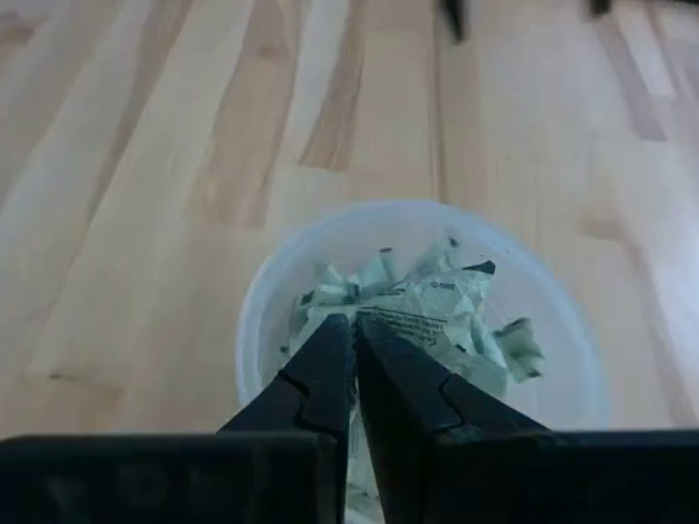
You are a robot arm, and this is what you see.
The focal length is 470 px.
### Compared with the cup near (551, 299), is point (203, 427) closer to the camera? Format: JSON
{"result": false}

